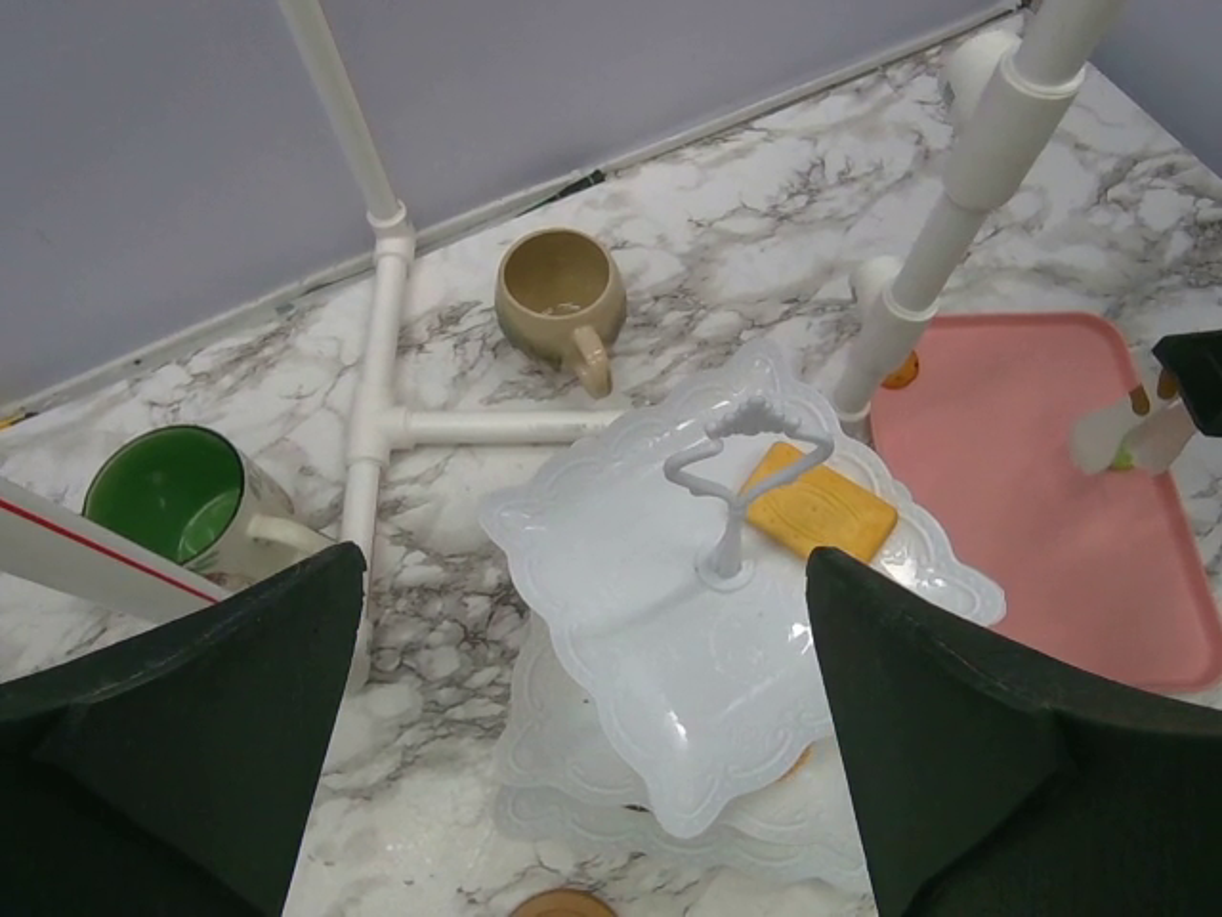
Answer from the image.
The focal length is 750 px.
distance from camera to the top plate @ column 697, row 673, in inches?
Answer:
Roughly 10.8 inches.
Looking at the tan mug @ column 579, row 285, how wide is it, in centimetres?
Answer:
Roughly 9.7 centimetres.
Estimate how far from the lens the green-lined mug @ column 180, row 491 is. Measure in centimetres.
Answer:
Roughly 51.4 centimetres.
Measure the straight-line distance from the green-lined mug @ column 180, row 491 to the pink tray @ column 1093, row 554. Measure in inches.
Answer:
Roughly 25.8 inches.
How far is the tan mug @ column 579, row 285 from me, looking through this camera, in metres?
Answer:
Roughly 0.600 metres.
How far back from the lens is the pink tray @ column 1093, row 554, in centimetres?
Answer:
Roughly 54.8 centimetres.
